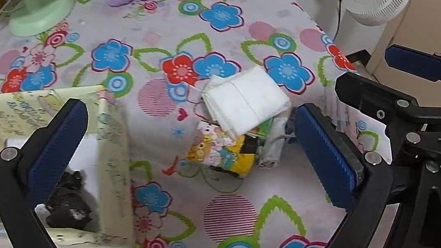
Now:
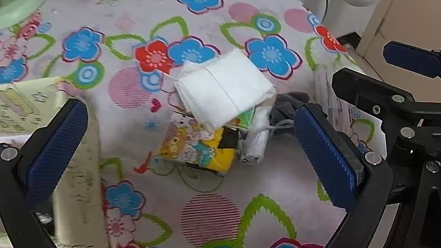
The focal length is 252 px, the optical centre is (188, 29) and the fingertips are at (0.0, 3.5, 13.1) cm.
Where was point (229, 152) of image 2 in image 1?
[249, 157]
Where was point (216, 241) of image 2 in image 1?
[234, 237]
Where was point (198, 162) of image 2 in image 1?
[222, 165]
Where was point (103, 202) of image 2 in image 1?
[132, 201]
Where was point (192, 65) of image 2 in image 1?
[217, 78]
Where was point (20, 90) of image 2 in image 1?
[60, 96]
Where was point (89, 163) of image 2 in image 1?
[124, 164]
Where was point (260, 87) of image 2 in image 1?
[278, 100]
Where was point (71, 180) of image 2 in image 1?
[112, 177]
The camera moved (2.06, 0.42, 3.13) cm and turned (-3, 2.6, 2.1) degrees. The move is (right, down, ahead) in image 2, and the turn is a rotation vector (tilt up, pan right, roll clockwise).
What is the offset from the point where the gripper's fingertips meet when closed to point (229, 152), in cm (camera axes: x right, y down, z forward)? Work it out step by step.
In image 1: (249, 157)
Lens distortion: too large to triangulate
Depth by eye ~ 22.0 cm
Right of the camera ~ 3.9 cm
Down from the camera ~ 11.9 cm
Offset = (right, down, depth) - fingertips = (3.9, 11.9, 22.0) - (0.0, 3.5, 13.1) = (3.9, 8.4, 8.9) cm
Between the fingers? no
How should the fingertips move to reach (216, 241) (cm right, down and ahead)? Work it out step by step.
In image 1: (234, 237)
Lens distortion: noticeable, but triangulation still works here
Corrected for the turn = (234, 237) rotated by (3, -2.6, -2.1) degrees = (228, 213)
Parallax in y = 213 - 241 = -28 px
Pixels from centre = 213 - 29 = 184 px
Depth = (focal length * move down - pixels from centre * move ahead) / parallax = (252 * 0.42 - 184 * 3.13) / (-28) = (105.84 - 575.92) / (-28) = -470.08 / (-28) = 16.8 cm
Right of the camera ~ 2.5 cm
Down from the camera ~ 19.3 cm
Offset = (right, down, depth) - fingertips = (2.5, 19.3, 16.8) - (0.0, 3.5, 13.1) = (2.5, 15.8, 3.7) cm
Between the fingers? no
